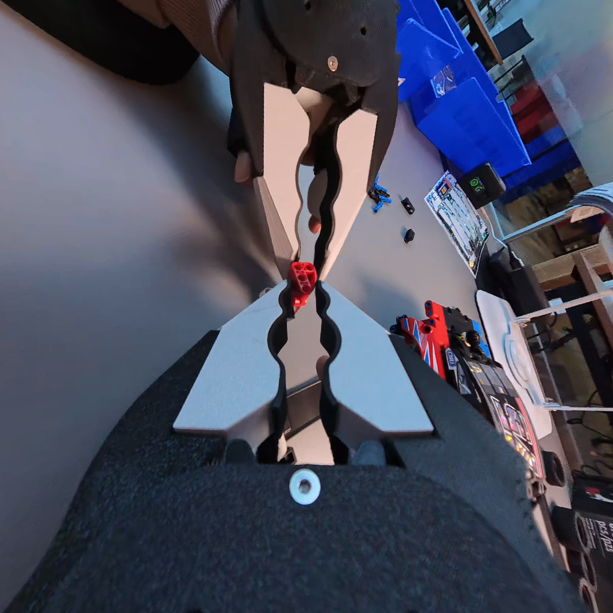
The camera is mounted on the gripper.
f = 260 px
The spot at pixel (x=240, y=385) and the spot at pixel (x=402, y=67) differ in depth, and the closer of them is the spot at pixel (x=240, y=385).
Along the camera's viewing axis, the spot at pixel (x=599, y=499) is 37.5 cm out.
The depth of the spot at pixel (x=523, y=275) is 46.4 cm.
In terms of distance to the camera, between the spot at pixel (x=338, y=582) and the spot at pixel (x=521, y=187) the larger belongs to the spot at pixel (x=521, y=187).
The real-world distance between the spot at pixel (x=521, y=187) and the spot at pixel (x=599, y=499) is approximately 519.3 cm.
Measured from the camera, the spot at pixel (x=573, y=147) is 321.7 cm away.
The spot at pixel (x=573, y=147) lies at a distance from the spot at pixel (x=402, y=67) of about 463.0 cm.
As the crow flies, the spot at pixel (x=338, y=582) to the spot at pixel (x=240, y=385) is 4.7 cm.
